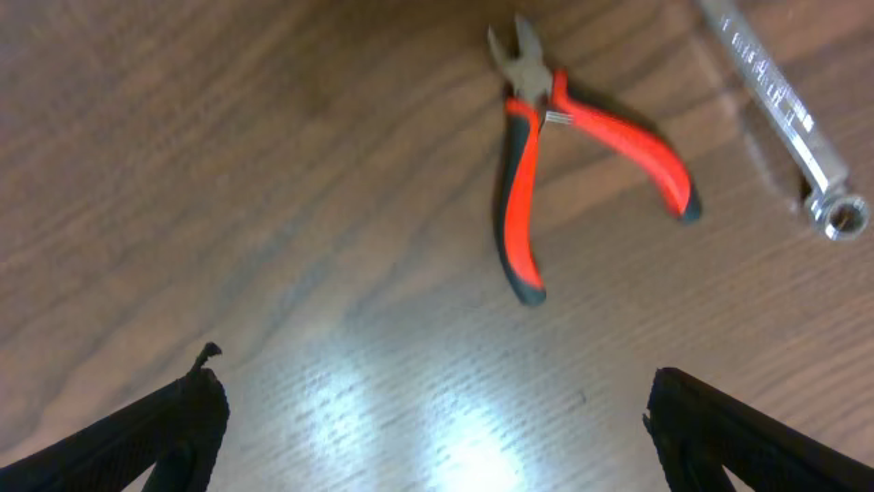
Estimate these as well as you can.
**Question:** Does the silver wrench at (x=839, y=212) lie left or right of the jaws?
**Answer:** Right!

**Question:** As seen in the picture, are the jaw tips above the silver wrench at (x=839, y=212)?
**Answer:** No.

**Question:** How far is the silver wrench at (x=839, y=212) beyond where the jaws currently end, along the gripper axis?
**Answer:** 102 mm along the approach axis.

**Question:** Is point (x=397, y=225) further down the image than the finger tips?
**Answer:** No.

